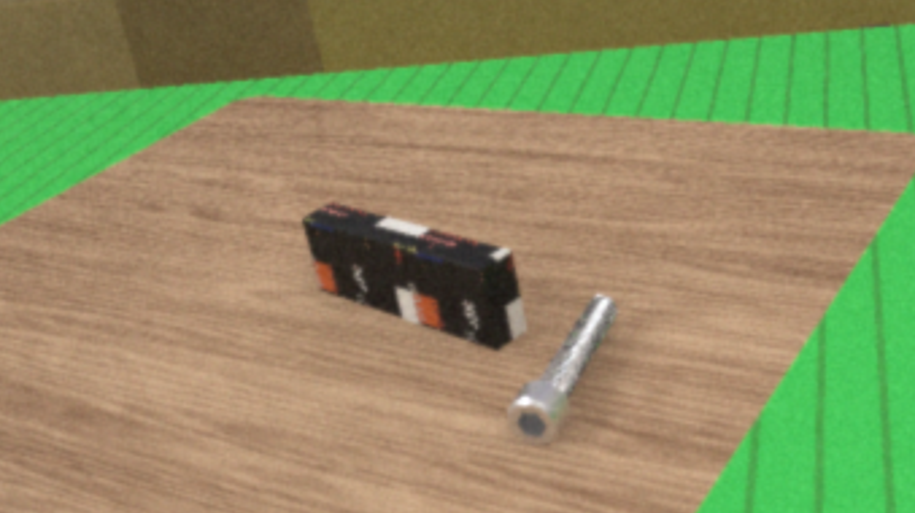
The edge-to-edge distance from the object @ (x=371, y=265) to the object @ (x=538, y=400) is 21 mm.
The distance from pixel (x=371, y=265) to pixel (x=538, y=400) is 106 mm.
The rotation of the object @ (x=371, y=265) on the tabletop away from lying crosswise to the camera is 45°.
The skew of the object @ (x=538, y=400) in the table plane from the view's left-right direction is 65°.
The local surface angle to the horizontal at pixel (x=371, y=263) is 90°.
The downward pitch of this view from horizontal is 26°.
